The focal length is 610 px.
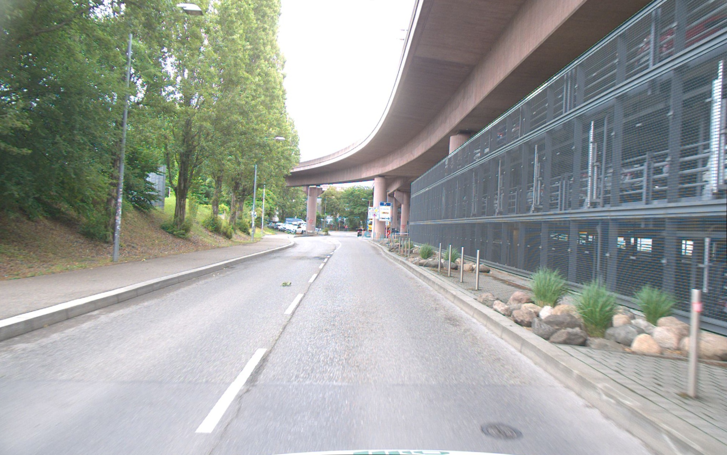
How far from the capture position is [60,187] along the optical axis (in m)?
19.6

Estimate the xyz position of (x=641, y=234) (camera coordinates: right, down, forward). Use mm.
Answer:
(5515, 204, 12391)

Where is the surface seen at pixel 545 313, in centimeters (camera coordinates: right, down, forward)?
(294, 143, 1022)

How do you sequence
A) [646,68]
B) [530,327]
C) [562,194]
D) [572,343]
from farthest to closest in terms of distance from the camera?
[562,194]
[646,68]
[530,327]
[572,343]

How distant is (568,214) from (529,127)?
17.4 ft

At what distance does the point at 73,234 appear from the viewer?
23047mm

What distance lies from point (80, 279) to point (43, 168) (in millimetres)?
6978

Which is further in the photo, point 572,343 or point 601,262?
point 601,262

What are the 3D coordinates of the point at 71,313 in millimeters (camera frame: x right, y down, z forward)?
(-4608, 1314, 9468)

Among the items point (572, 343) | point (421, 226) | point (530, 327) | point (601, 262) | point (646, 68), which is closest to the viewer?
point (572, 343)

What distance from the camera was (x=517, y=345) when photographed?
8.05 m

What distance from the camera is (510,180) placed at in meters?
23.2

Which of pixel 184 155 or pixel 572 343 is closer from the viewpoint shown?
pixel 572 343

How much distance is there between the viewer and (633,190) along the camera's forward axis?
13215 mm

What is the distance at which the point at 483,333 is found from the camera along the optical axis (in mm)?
8921

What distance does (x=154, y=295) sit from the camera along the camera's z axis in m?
12.8

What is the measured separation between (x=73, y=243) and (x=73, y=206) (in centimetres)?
233

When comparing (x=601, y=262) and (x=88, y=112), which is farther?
(x=88, y=112)

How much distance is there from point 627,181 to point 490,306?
16.3 feet

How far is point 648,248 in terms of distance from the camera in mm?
12005

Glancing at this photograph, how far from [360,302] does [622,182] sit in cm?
642

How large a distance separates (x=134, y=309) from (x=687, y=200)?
1004 cm

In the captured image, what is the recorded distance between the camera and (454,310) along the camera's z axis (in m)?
11.5
